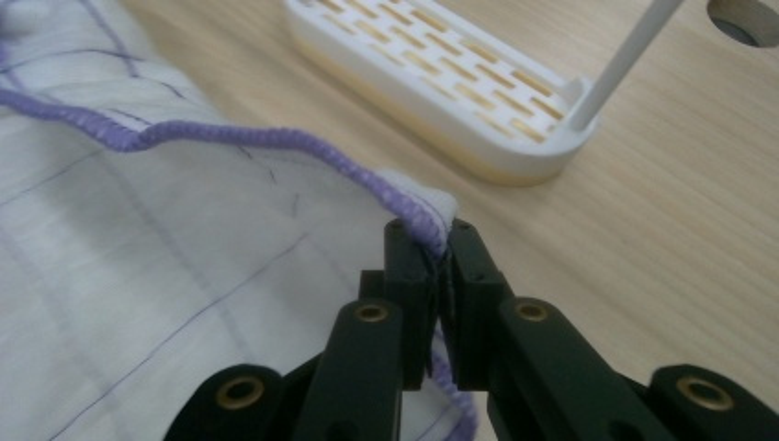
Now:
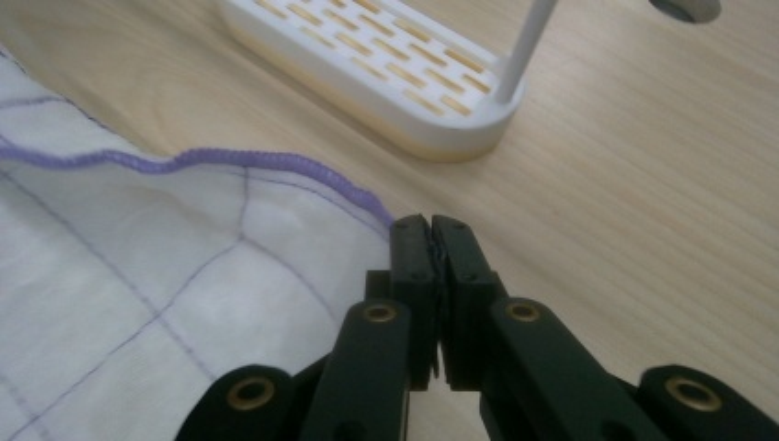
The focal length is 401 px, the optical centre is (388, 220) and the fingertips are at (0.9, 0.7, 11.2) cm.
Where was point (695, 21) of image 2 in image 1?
[759, 45]
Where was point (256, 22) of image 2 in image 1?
[324, 38]
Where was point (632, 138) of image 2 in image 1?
[700, 167]
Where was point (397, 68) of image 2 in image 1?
[466, 89]
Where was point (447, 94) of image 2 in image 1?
[516, 117]
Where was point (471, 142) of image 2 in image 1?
[542, 168]
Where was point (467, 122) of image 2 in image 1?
[542, 148]
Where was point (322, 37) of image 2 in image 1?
[390, 55]
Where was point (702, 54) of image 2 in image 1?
[769, 79]
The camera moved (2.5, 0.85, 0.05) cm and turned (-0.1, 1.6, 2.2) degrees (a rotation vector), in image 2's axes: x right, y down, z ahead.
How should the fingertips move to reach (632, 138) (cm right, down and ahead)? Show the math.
Same point in image 1: (700, 167)
Lens distortion: small
Corrected for the turn = (700, 167) rotated by (0.1, -1.6, -2.2) degrees = (680, 156)
Disparity in x = 680 − 632 = 48 px
Pixels from centre = 680 − 388 = 292 px
Depth = (focal length × move right − pixels from centre × move ahead) / disparity = (401 × 2.5 − 292 × 0.05) / 48 = (1002.5 − 14.6) / 48 = 987.9 / 48 = 20.6 cm
Right of the camera = (x − centre x) × depth / focal length = (632 − 388) × 20.6 / 401 = 12.5 cm
Down from the camera = (y − centre y) × depth / focal length = (138 − 220) × 20.6 / 401 = -4.2 cm
Offset = (right, down, depth) − fingertips = (12.5, -4.2, 20.6) − (0.9, 0.7, 11.2) = (11.6, -4.9, 9.4) cm
Between the fingers? no
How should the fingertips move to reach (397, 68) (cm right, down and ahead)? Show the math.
Same point in image 1: (466, 89)
Lens distortion: small
Corrected for the turn = (466, 89) rotated by (0.1, -1.6, -2.2) degrees = (449, 86)
Disparity in x = 449 − 397 = 52 px
Pixels from centre = 449 − 388 = 61 px
Depth = (focal length × move right − pixels from centre × move ahead) / disparity = (401 × 2.5 − 61 × 0.05) / 52 = (1002.5 − 3.05) / 52 = 999.45 / 52 = 19.2 cm
Right of the camera = (x − centre x) × depth / focal length = (397 − 388) × 19.2 / 401 = 0.4 cm
Down from the camera = (y − centre y) × depth / focal length = (68 − 220) × 19.2 / 401 = -7.3 cm
Offset = (right, down, depth) − fingertips = (0.4, -7.3, 19.2) − (0.9, 0.7, 11.2) = (-0.5, -8.0, 8.0) cm
Between the fingers? no
